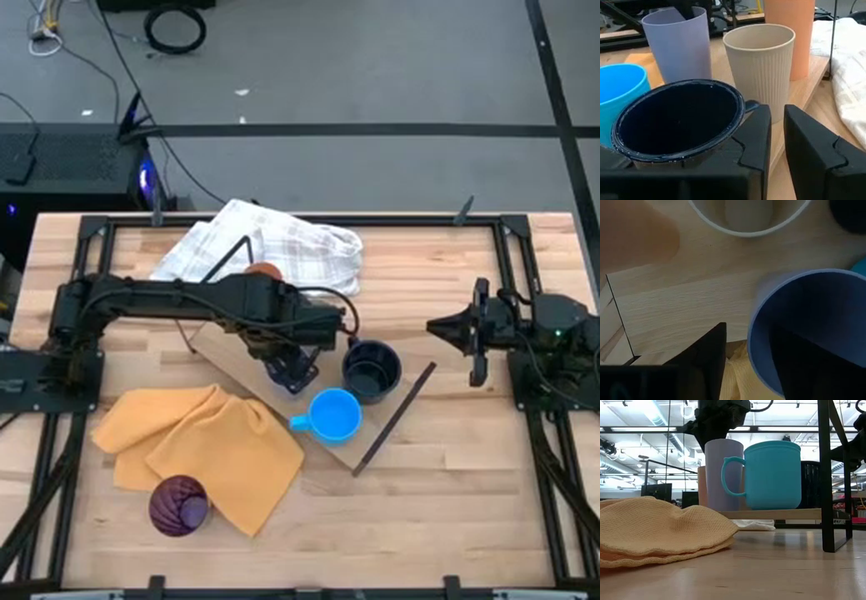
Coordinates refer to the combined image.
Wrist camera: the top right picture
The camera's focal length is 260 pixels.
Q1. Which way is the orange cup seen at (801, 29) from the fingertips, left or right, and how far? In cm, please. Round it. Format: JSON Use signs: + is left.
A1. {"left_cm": -5}

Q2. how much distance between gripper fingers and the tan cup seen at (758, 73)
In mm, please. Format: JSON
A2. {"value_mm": 166}

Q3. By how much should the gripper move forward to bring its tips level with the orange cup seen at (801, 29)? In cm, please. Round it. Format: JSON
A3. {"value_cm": 26}

